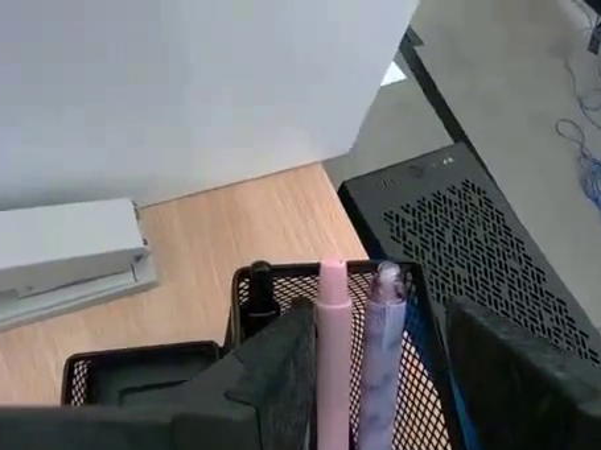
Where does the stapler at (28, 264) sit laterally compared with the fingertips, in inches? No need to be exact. About 5 inches left, I think.
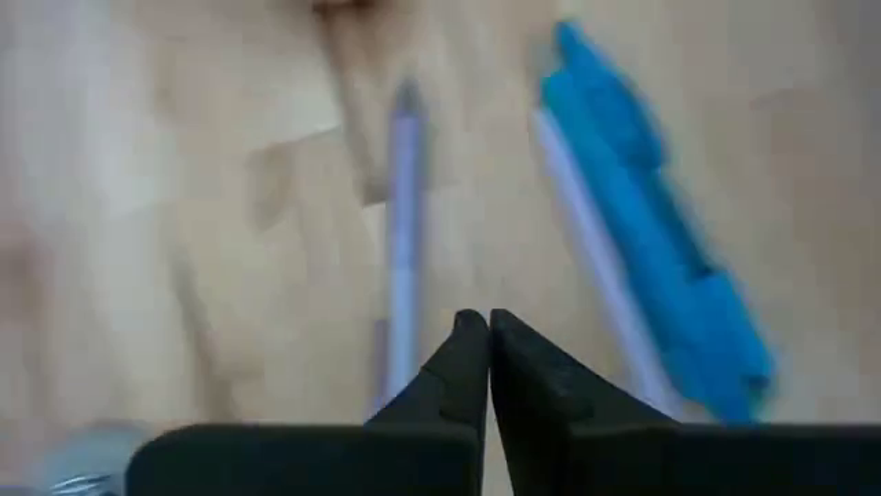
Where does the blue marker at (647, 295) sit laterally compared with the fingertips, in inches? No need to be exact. About 2 inches right, I think.
